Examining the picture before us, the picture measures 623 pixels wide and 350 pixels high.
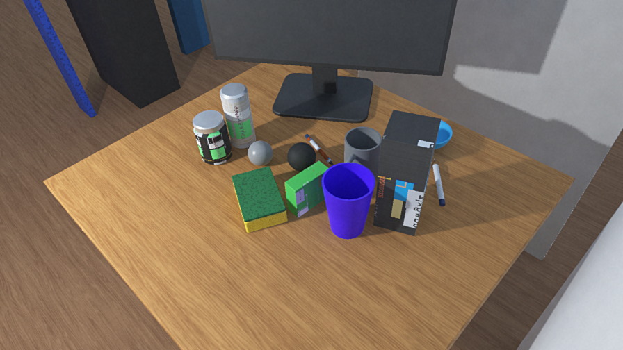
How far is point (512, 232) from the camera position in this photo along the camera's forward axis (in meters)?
0.73

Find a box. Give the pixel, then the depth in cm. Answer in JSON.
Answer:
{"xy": [305, 189], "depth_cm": 74.0}

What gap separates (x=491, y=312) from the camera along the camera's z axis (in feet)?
4.21

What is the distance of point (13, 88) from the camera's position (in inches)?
88.60

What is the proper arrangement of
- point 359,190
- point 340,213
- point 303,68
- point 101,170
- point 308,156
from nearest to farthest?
point 340,213
point 359,190
point 308,156
point 101,170
point 303,68

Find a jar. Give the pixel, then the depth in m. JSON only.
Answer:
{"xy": [212, 137], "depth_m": 0.820}

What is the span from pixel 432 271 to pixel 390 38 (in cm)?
47.4

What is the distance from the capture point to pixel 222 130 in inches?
32.70

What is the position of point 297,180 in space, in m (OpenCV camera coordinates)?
(-0.023, 0.009, 0.741)

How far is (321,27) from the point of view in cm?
89.2

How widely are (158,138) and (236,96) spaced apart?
0.792 feet

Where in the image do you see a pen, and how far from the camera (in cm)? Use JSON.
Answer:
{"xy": [319, 149], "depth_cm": 88.6}

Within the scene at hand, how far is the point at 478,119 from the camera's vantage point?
1.27 metres

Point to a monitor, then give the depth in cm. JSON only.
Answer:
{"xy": [332, 46], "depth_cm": 91.9}

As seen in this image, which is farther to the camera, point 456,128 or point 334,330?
point 456,128

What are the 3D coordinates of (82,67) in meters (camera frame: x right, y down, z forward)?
(-1.257, -0.593, 2.372)

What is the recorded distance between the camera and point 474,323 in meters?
1.26

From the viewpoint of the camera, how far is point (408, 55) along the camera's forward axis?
0.90 meters

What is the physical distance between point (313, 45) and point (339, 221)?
42.2 centimetres

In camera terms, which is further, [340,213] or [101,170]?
[101,170]

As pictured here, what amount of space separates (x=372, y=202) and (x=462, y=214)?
159 millimetres
